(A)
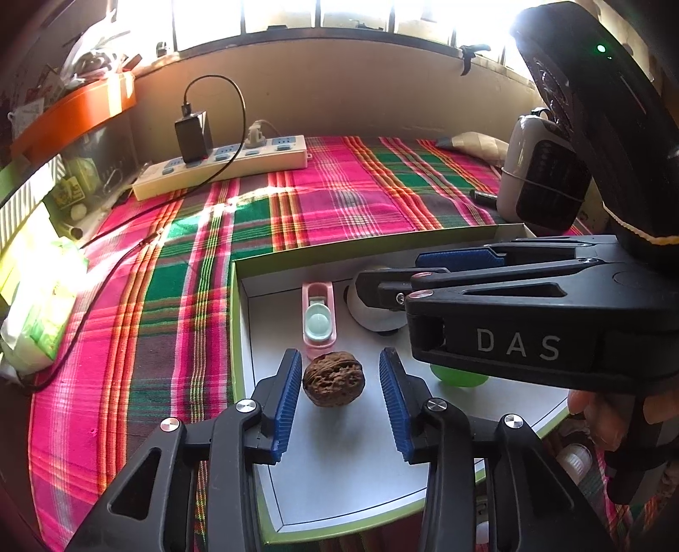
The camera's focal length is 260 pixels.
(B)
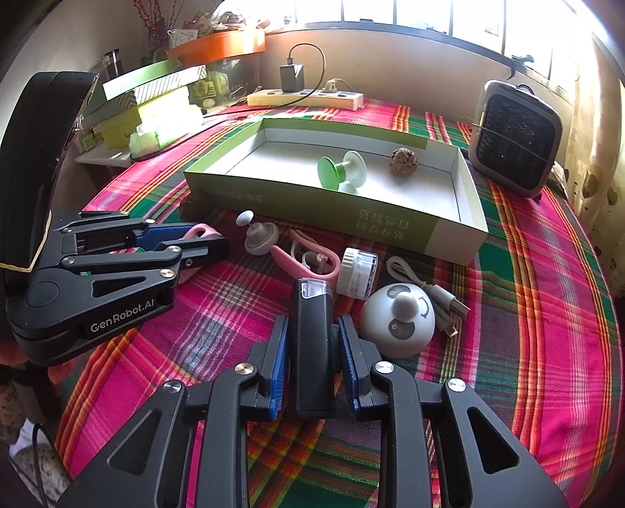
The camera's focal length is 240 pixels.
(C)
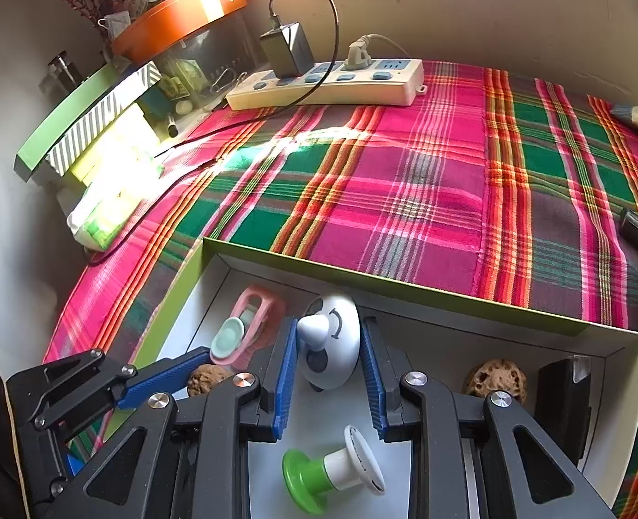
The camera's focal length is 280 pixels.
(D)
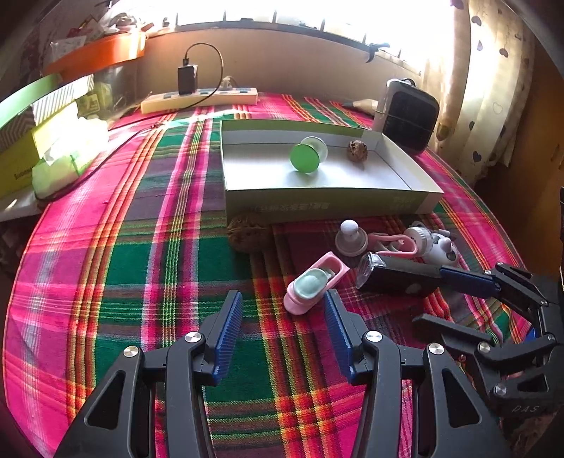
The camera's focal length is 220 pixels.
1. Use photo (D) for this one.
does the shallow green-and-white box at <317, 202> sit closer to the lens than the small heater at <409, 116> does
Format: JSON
{"result": true}
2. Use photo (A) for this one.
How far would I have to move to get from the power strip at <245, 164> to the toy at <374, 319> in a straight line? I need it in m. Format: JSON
{"result_m": 0.260}
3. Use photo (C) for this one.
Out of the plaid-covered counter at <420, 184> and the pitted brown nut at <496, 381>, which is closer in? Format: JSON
{"result": "pitted brown nut"}
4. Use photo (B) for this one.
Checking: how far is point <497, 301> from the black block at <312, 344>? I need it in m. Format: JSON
{"result_m": 0.133}
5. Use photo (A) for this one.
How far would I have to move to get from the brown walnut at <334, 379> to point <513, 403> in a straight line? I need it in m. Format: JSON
{"result_m": 0.114}
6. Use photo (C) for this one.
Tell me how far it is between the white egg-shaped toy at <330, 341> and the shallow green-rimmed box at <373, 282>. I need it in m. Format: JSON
{"result_m": 0.030}
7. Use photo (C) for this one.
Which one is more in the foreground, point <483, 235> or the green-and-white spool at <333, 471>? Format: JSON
{"result": "green-and-white spool at <333, 471>"}
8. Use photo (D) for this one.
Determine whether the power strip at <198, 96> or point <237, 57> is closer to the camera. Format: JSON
{"result": "power strip at <198, 96>"}
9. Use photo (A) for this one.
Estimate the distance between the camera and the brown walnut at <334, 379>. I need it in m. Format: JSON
{"result_m": 0.112}
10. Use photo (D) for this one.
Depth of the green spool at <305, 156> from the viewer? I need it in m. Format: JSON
{"result_m": 0.213}
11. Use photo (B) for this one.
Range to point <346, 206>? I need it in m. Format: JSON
{"result_m": 0.150}
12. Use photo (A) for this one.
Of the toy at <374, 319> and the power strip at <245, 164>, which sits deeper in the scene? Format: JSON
{"result": "power strip"}
